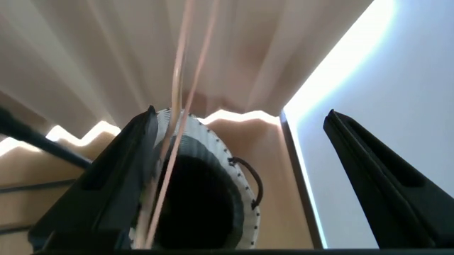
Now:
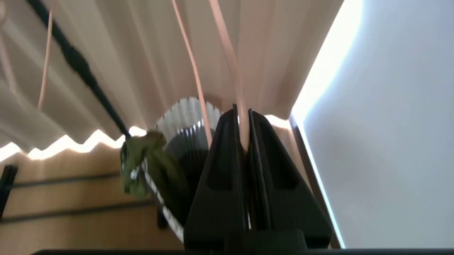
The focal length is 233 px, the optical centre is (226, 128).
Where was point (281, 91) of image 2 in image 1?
[276, 87]
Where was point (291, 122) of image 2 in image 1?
[281, 119]
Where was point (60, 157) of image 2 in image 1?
[11, 158]
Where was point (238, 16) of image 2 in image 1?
[241, 8]
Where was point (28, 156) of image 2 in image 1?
out of view
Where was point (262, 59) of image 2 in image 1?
[260, 55]
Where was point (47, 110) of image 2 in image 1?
out of view
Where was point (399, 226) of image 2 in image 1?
out of view
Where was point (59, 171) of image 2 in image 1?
[11, 176]
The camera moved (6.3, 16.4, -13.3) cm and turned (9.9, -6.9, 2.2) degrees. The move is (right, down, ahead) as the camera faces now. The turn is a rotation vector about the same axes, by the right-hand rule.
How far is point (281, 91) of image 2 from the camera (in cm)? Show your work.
In image 1: (276, 87)
Lens distortion: small
Without the rotation = (276, 87) rotated by (-9.9, 6.9, -2.2) degrees = (304, 125)
Shift in y = 125 - 91 = 34 px
Pixels from centre = 125 - 128 = -3 px
Depth = (focal length · move down - pixels from centre · move ahead) / shift = (233 · 16.4 - (-3) · (-13.3)) / 34 = (3821.2 - 39.9) / 34 = 3781.3 / 34 = 111.2 cm
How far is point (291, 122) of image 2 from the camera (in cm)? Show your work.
In image 1: (281, 119)
Lens distortion: small
Without the rotation = (281, 119) rotated by (-9.9, 6.9, -2.2) degrees = (313, 157)
Shift in y = 157 - 122 = 35 px
Pixels from centre = 157 - 128 = 29 px
Depth = (focal length · move down - pixels from centre · move ahead) / shift = (233 · 16.4 - 29 · (-13.3)) / 35 = (3821.2 - (-385.7)) / 35 = 4206.9 / 35 = 120.2 cm
